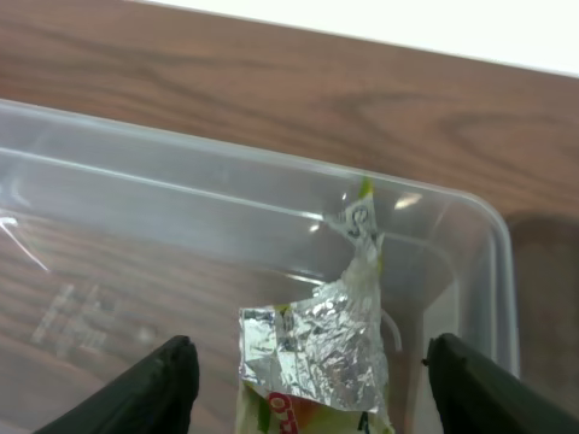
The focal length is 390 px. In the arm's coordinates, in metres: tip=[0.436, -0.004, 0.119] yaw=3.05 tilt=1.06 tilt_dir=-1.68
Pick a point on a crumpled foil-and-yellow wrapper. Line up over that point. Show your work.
Crumpled foil-and-yellow wrapper: pixel (320, 326)
Spot straight below the gripper: (300, 395)
Error right in the image ~ 0.007 m
Error up in the image ~ 0.024 m
Image right, in the arm's axes = (cos(yaw), sin(yaw)) = (cos(3.05), sin(3.05)) = (-0.996, 0.091)
Image up, in the arm's axes = (-sin(yaw), cos(yaw)) = (-0.091, -0.996)
Move = error right * image right + error up * image up = 0.007 * (-0.996, 0.091) + 0.024 * (-0.091, -0.996) = (-0.009, -0.023) m
New position = tip + move = (0.436, -0.004) + (-0.009, -0.023) = (0.427, -0.027) m
Length of the move = sqrt((-0.009)**2 + (-0.023)**2) = 0.025 m
Lined up to begin with (within 0.02 m)? 0.025 >= 0.02, so no
